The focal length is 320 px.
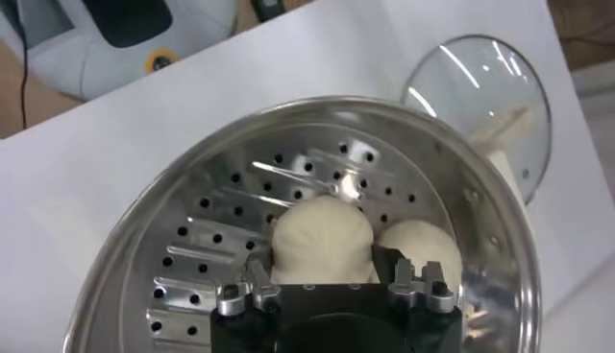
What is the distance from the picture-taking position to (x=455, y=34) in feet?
1.530

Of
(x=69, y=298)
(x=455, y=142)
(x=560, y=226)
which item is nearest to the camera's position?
(x=455, y=142)

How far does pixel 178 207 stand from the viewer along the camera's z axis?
0.722 ft

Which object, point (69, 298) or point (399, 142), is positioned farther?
point (69, 298)

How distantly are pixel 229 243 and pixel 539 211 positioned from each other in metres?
0.522

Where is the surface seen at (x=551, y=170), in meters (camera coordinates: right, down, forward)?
(0.403, -0.021, 0.523)

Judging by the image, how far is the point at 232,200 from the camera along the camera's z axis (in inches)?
9.20

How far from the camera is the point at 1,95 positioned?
2.790 ft

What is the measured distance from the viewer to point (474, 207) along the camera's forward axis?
25.6 cm

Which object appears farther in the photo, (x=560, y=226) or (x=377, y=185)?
(x=560, y=226)

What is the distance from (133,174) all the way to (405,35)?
39.7 centimetres

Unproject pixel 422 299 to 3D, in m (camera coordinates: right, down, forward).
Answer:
(0.055, 0.058, 0.156)

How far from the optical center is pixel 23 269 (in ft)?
1.042

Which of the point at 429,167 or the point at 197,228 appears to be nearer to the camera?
the point at 197,228

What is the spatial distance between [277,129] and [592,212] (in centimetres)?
61.8

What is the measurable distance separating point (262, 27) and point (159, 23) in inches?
21.51

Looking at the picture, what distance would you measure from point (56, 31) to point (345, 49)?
2.575 ft

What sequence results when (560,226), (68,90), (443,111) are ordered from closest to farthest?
(443,111)
(560,226)
(68,90)

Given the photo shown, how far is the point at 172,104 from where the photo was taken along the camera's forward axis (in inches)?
14.11

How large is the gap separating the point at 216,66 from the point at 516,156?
46.8 centimetres

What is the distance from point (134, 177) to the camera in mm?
346

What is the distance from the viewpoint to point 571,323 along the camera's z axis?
50.6cm

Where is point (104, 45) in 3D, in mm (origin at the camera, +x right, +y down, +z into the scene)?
(-517, -345, 787)
